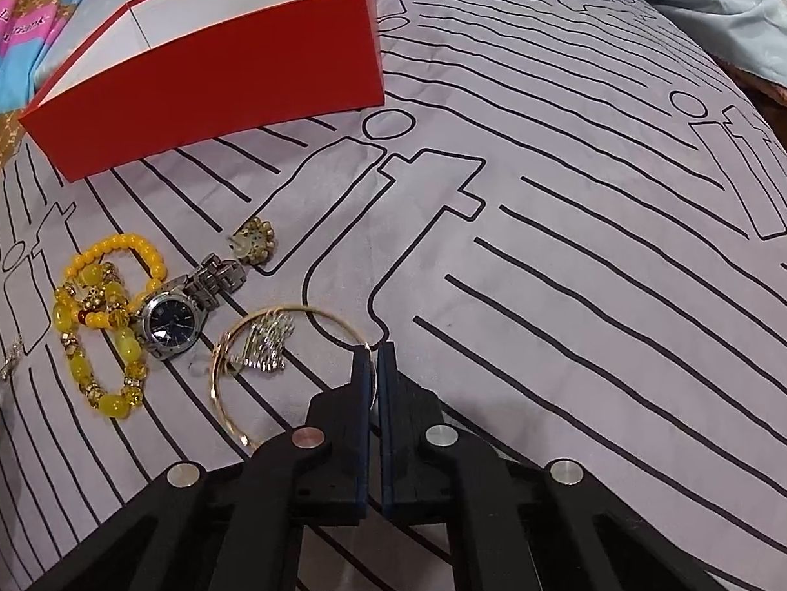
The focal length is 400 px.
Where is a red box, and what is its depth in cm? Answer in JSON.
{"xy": [219, 65], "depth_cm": 16.5}
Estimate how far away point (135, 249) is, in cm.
16.9
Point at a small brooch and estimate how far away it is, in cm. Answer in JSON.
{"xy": [255, 238], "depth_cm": 15.7}
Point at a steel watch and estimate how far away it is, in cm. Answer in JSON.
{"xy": [173, 320], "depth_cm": 14.0}
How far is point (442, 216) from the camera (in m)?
0.154
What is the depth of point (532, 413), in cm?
11.1
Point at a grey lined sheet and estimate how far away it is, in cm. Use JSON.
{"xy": [599, 246], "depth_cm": 13.5}
